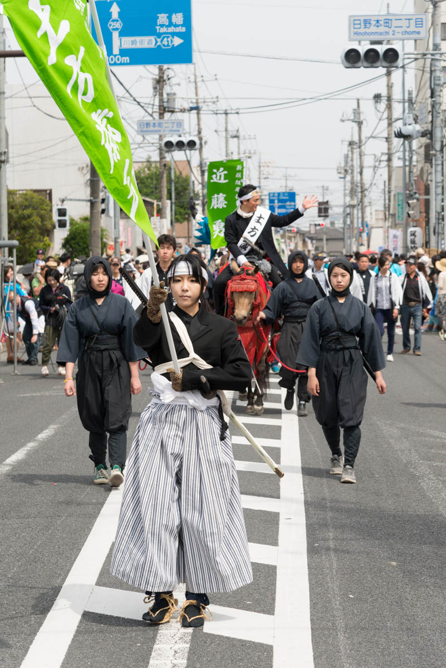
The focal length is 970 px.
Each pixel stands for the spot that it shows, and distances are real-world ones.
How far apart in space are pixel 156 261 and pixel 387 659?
6986 mm

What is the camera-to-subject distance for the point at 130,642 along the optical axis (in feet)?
15.2

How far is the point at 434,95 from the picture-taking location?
102ft

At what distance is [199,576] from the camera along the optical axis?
4.73 meters

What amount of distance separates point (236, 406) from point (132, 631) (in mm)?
7901

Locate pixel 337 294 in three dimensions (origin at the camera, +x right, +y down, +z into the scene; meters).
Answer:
(0.98, -0.34, 8.27)

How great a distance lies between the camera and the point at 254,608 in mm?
5113

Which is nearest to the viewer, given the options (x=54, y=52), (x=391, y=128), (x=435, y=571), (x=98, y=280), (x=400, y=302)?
(x=54, y=52)

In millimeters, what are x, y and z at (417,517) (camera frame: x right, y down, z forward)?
(1398, 1324, 6961)

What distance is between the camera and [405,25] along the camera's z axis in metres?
18.2

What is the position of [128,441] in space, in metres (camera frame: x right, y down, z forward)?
(-0.97, 1.11, 10.01)

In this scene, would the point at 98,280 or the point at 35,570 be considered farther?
the point at 98,280

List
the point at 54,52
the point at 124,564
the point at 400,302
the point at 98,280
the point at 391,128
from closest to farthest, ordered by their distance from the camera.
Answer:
1. the point at 54,52
2. the point at 124,564
3. the point at 98,280
4. the point at 400,302
5. the point at 391,128

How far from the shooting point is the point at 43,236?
58.7m

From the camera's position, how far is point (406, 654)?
4.46 m

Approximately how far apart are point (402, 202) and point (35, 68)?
57375 mm

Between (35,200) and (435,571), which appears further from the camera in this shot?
(35,200)

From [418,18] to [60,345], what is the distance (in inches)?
521

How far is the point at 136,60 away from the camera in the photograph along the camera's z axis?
58.2 ft

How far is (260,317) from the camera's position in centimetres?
1162

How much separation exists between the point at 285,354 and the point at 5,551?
6064mm

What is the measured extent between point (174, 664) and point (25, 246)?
5345 centimetres

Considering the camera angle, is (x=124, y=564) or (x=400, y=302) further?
(x=400, y=302)
